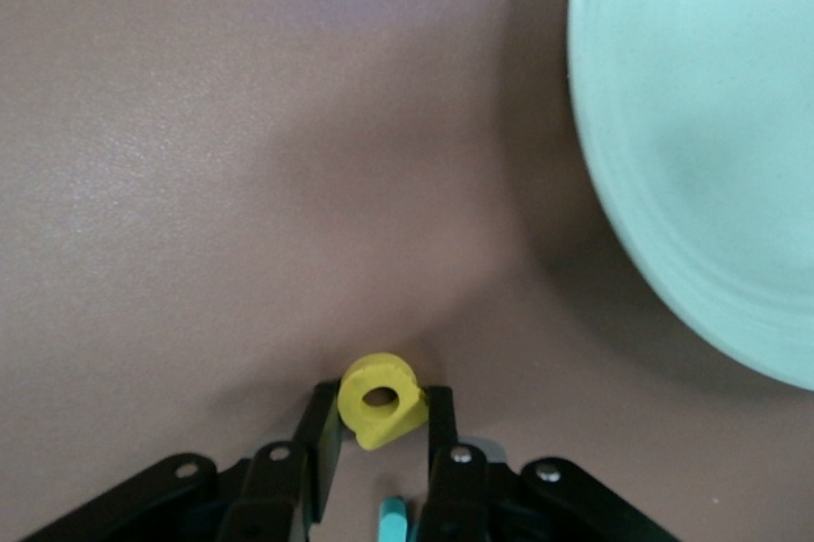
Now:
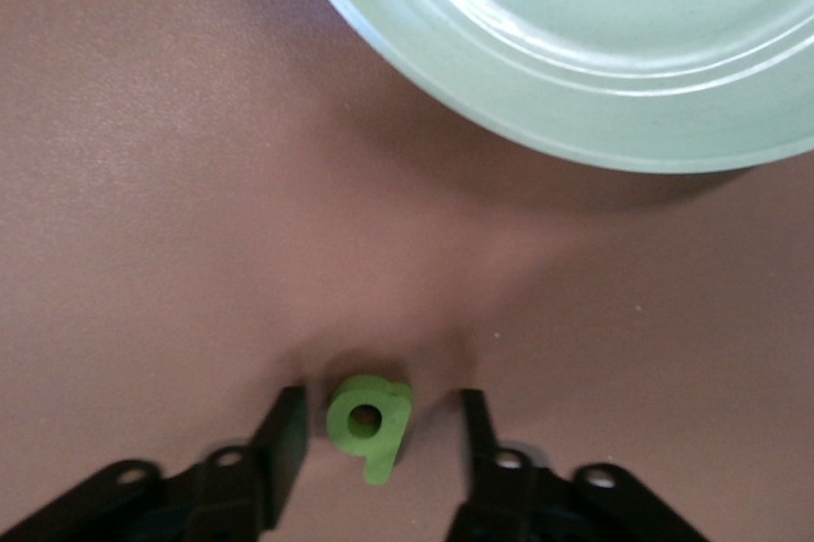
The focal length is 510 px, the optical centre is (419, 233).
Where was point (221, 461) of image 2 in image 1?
on the gripper
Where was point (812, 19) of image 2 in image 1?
out of view
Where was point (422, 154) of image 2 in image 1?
[665, 361]
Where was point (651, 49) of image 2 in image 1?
out of view
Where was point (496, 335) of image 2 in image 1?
[718, 500]
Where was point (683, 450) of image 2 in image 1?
out of view
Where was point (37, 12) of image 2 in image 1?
[353, 271]
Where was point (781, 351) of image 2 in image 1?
out of view
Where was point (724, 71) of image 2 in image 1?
out of view
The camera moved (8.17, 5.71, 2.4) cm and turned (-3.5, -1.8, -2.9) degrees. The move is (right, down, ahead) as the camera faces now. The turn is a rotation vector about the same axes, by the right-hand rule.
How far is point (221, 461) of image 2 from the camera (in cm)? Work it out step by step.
Match in image 1: it moves with the camera, so can't triangulate
Depth ≈ 11.5 cm
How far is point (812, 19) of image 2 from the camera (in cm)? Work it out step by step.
Match in image 1: out of view, so can't triangulate
Depth ≈ 12.6 cm
